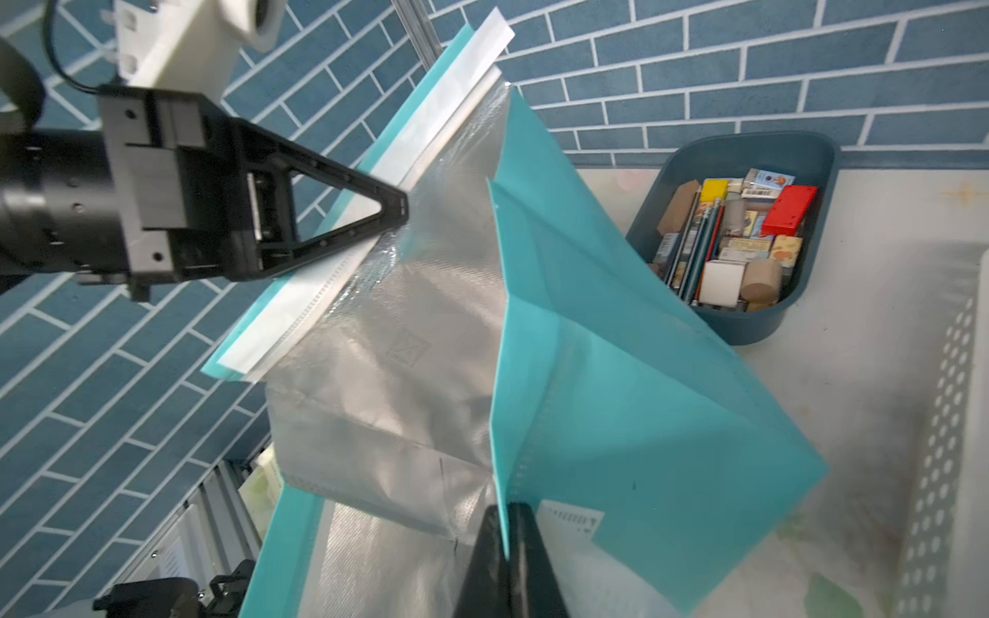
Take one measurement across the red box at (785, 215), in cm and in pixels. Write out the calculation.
Real span ~ 6.3 cm
Opposite edges: (776, 235), (800, 185)
Span in the image = sqrt((800 - 776)**2 + (235 - 185)**2) = 55 px
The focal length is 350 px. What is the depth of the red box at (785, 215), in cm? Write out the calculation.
Depth = focal length * real span / span in the image = 350 * 6.3 / 55 = 40.1 cm
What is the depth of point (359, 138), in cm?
61.9
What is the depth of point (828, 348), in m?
0.314
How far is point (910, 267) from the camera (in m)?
0.324
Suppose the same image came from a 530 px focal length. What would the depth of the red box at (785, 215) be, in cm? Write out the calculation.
Depth = focal length * real span / span in the image = 530 * 6.3 / 55 = 60.7 cm
